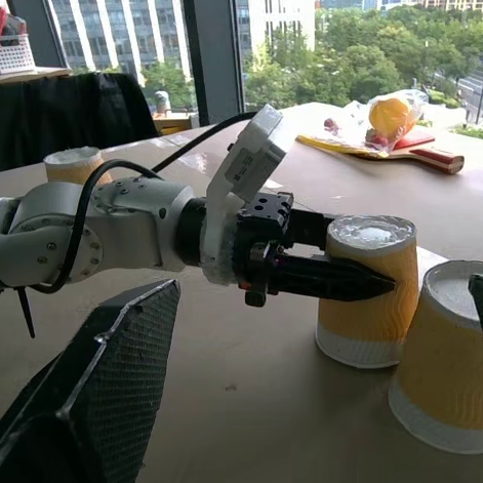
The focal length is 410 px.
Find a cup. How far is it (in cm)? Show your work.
Location: (445, 395)
Edges: (451, 451), (453, 260)
Size in the image = √((453 − 451)² + (451 − 260)²) = 191 px
Physical size ≈ 10.1 cm
Depth = focal length × physical size ÷ size in the image = 410 × 10.1 ÷ 191 = 21.7 cm
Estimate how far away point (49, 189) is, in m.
0.260
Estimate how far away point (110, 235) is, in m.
0.255
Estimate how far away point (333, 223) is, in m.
0.267
